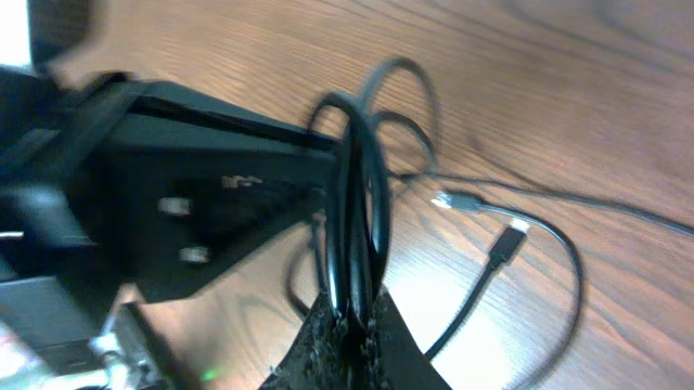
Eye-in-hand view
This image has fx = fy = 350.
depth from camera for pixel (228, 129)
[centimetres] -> 13.2 centimetres
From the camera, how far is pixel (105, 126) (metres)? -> 0.105 metres
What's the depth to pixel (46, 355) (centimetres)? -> 9.9 centimetres
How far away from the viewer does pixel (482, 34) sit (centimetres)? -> 34.9 centimetres
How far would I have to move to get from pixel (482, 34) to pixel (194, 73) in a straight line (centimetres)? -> 49.1 centimetres
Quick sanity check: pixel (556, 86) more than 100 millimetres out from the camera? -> yes
